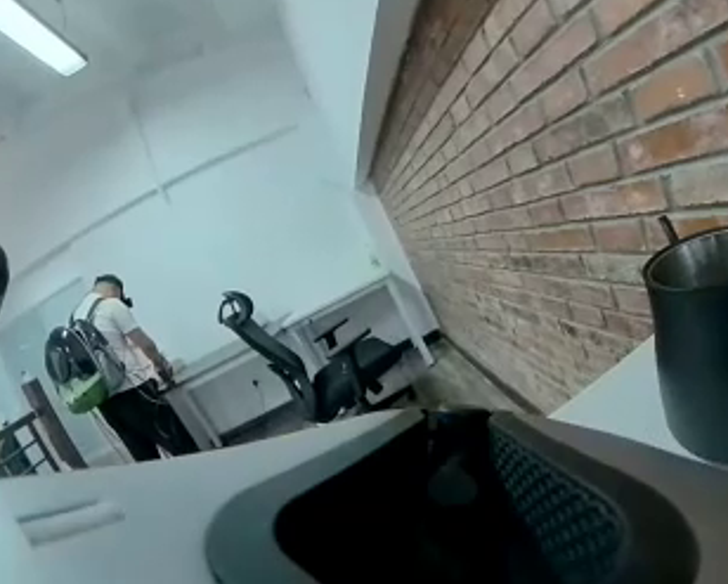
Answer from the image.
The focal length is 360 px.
In this image, the depth of the surface at [143, 344] is roughly 2.68 metres.
The depth of the teapot at [715, 325] is 0.14 metres.
The distance from the camera to the surface at [147, 258] is 2.89 metres.
